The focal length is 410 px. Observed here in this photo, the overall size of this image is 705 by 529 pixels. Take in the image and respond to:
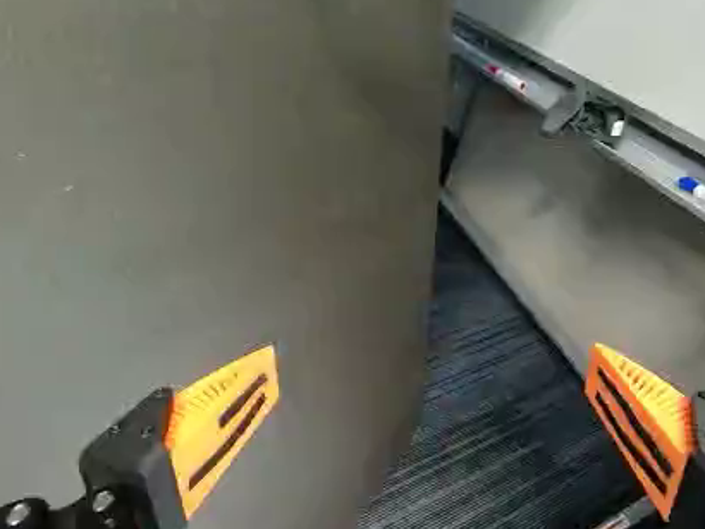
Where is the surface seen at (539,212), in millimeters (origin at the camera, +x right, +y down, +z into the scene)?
(558, -158, 1156)

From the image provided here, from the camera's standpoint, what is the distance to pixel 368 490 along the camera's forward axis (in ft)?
2.735

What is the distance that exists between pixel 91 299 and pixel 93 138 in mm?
83

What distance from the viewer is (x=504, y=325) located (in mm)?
1182

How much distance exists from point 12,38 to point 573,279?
1.159 m

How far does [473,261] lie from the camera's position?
139.1 cm

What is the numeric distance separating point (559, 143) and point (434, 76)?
2.690 ft

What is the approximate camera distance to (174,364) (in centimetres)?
29.6

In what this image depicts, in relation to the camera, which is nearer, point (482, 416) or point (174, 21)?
point (174, 21)

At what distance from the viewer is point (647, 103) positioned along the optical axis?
1.911 ft

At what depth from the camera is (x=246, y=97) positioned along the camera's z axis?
0.249 meters

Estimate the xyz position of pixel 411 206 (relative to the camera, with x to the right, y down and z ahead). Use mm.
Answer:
(68, -65, 460)

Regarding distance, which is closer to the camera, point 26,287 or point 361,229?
point 26,287

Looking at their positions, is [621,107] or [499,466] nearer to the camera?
[621,107]

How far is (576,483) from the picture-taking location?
2.793ft

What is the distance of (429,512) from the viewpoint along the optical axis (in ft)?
2.800

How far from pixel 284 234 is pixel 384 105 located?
0.457ft

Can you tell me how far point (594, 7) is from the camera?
2.071ft

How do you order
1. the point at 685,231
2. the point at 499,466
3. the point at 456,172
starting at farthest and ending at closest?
1. the point at 456,172
2. the point at 499,466
3. the point at 685,231

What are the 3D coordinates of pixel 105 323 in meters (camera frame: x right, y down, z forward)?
(-0.130, 0.032, 0.246)

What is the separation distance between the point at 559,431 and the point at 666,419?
0.989 meters

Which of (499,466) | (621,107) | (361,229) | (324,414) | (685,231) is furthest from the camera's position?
(499,466)

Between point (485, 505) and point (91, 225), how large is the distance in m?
0.924
